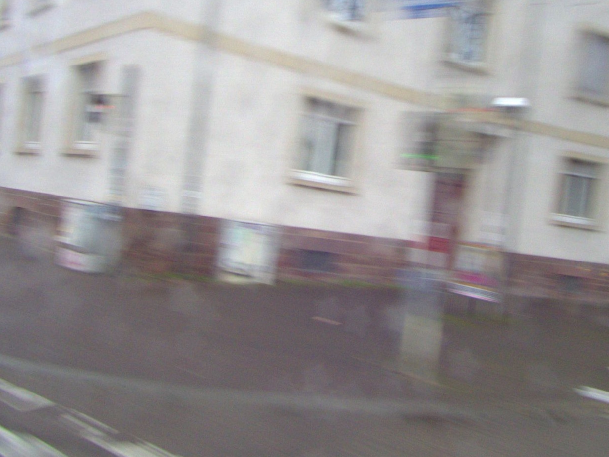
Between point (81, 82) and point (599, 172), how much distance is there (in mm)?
12064

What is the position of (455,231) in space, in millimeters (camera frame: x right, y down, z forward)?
(3661, 72, 11576)

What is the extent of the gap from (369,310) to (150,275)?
3.61m

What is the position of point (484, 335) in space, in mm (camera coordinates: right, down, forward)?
(2730, 1557, 7170)

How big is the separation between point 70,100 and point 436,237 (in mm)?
7973

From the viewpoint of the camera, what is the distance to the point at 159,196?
8.17 m

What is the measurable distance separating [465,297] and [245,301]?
482 centimetres

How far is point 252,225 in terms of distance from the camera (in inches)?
340

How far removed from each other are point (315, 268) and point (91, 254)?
12.9ft

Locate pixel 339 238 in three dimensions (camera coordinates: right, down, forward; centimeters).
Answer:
(72, 20, 974)

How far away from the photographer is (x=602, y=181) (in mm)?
11775

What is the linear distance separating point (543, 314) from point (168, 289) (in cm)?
690

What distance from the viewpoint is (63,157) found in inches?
394

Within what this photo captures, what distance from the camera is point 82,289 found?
7.25 m

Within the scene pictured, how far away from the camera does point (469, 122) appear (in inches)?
191

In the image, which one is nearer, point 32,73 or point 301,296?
point 301,296

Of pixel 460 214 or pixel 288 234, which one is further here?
pixel 460 214

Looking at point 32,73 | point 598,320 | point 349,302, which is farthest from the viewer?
point 32,73

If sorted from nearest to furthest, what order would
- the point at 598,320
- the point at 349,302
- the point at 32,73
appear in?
the point at 349,302, the point at 598,320, the point at 32,73

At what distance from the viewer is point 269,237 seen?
8.78 meters

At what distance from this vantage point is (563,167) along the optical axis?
1144cm

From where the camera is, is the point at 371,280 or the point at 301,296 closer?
the point at 301,296

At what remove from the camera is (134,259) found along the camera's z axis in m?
8.14
